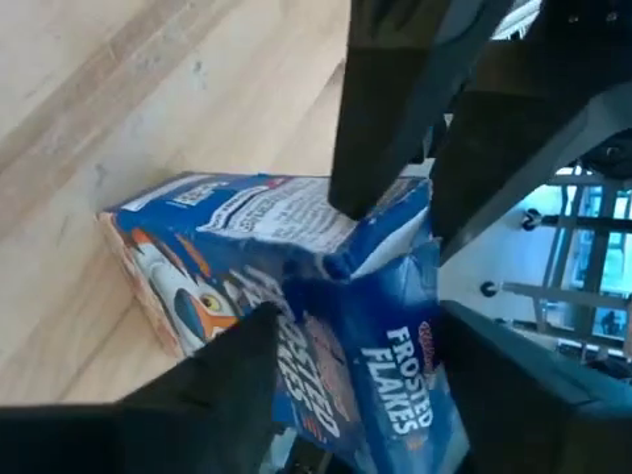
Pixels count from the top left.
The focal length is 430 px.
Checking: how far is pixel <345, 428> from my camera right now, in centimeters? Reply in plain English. Pixel <345, 428> lies at roughly 10.4 cm from the camera.
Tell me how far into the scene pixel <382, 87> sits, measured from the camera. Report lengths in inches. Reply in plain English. Pixel <382, 87> appears at a camera distance of 3.4 in.
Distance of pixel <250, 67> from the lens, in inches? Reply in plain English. In this image, the depth of pixel <250, 67> is roughly 8.4 in.
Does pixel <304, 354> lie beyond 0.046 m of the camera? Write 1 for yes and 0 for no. 1
